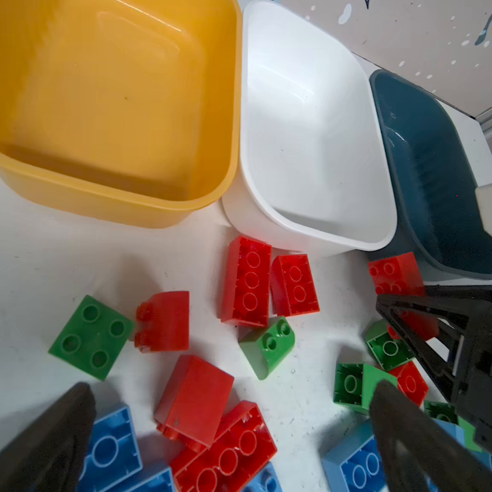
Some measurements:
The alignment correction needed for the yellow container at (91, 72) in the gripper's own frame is 4.6 inches to the left and 3.5 inches up.
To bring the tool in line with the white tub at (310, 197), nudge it right.
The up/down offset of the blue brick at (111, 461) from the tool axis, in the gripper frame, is 3.3 inches down.
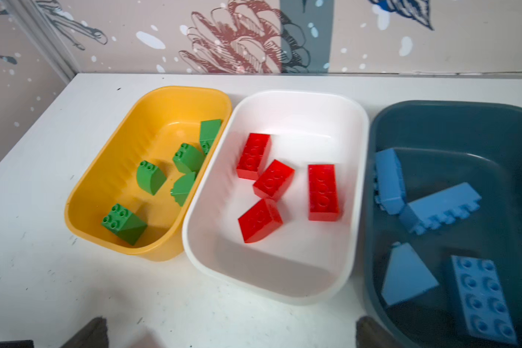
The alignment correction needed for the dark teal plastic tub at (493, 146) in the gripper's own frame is 11.6 inches to the right and 0.0 inches up.
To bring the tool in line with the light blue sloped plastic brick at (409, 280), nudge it right.
